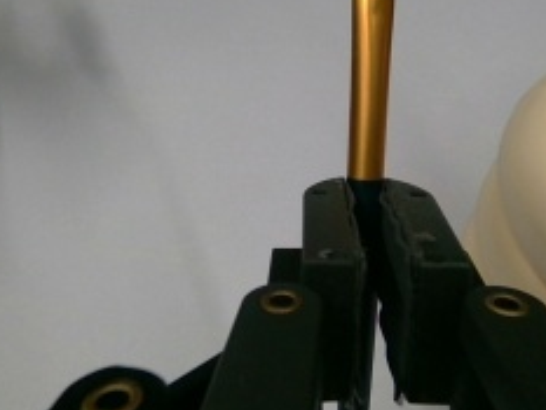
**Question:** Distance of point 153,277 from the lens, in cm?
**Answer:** Approx. 23.8 centimeters.

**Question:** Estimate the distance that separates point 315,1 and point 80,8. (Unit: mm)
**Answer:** Approx. 162 millimeters.

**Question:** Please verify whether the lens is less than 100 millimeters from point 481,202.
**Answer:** No.

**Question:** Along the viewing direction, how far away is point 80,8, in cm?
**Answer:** Approx. 35.6 centimeters.

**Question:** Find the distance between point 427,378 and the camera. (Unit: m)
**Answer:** Approx. 0.074 meters.

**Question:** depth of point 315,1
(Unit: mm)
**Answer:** Approx. 331 millimeters.

